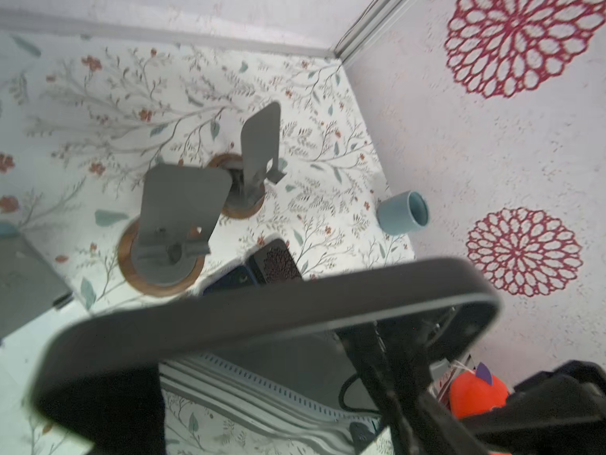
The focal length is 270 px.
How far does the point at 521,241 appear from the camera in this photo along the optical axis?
535 millimetres

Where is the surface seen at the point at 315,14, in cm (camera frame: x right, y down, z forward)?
(2.2, -38.9, 52.0)

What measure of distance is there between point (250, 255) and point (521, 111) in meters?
0.517

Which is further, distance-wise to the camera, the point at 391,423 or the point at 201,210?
the point at 201,210

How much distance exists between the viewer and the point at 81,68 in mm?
297

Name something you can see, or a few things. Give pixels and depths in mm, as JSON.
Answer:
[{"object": "empty grey phone stand", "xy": [178, 214], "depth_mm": 230}, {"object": "dark phone", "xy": [230, 281], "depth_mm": 339}]

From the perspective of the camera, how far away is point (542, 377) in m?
0.188

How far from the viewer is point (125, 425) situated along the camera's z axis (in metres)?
0.065

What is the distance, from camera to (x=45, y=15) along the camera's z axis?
30.1 centimetres

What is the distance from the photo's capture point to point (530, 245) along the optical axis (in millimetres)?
528

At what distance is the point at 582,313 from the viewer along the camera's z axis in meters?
0.505

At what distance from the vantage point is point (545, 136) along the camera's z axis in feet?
1.539

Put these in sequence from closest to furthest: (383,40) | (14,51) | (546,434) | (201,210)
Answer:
(546,434) → (201,210) → (14,51) → (383,40)

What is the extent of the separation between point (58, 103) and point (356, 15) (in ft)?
1.869

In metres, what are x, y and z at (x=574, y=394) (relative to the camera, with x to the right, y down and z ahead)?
(0.149, 0.086, 0.155)

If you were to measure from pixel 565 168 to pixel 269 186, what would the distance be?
49.2cm

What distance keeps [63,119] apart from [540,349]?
2.843ft

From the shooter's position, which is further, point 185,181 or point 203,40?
point 203,40
